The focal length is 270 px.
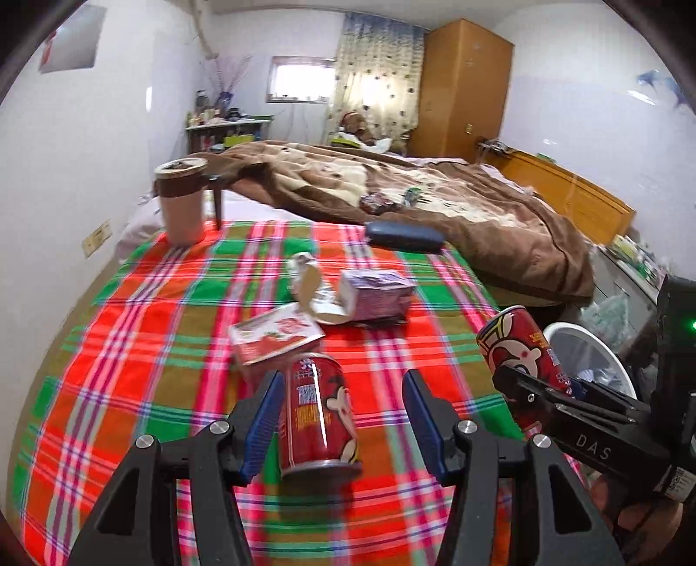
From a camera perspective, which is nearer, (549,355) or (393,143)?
(549,355)

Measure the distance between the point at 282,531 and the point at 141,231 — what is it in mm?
669

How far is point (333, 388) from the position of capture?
0.153 meters

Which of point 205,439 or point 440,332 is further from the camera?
point 440,332

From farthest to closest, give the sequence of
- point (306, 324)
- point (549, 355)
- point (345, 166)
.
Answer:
point (345, 166), point (306, 324), point (549, 355)

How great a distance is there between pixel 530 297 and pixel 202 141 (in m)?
2.554

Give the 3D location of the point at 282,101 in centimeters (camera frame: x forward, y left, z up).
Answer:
(195.4, 59.9, 195.0)

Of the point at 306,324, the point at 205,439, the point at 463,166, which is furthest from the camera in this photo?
the point at 463,166

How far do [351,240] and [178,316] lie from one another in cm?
29.2

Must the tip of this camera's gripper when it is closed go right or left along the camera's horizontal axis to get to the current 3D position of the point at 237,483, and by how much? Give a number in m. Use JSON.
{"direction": "left", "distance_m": 0.031}

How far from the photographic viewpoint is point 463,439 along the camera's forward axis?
0.222 ft

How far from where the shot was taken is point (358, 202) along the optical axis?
2.584ft

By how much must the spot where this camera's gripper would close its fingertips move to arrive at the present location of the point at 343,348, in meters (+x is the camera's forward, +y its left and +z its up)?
(0.122, 0.001, -0.006)

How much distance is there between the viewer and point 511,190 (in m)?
1.229

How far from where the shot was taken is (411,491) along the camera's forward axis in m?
0.153

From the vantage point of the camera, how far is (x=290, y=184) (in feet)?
2.574

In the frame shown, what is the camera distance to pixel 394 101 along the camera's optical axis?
2.021 m

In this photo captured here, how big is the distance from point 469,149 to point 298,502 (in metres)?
2.368

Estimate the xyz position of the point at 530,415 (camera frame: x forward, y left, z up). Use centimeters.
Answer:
(12.4, -11.2, -6.6)

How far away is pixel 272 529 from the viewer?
12.1cm

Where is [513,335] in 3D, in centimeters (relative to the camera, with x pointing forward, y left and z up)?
(15.8, -11.5, -2.0)

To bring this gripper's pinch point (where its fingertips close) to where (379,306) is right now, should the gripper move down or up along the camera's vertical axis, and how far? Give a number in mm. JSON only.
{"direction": "up", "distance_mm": 35}

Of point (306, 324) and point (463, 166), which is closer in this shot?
point (306, 324)

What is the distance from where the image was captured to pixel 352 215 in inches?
25.13

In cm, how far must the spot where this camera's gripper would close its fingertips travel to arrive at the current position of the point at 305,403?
3.2

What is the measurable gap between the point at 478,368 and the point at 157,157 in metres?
2.073

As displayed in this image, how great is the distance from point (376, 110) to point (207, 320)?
269.0 centimetres
